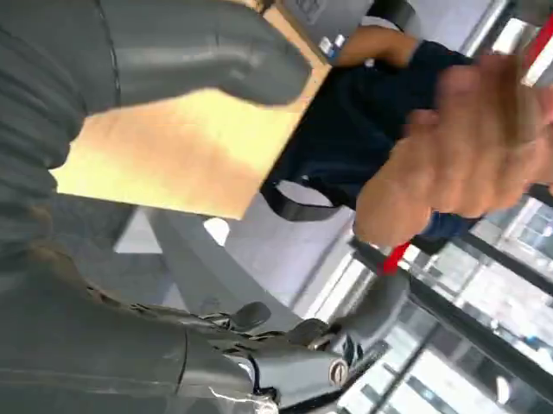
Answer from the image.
How far back from the lens is pixel x=311, y=45? A rough figure will do.
54 centimetres
i need the depth for pixel x=175, y=247
A rough figure will do.
139 centimetres
Taking depth into account, what's the distance between pixel x=172, y=299 and pixel x=175, y=247? A rough figure will do.
69 centimetres
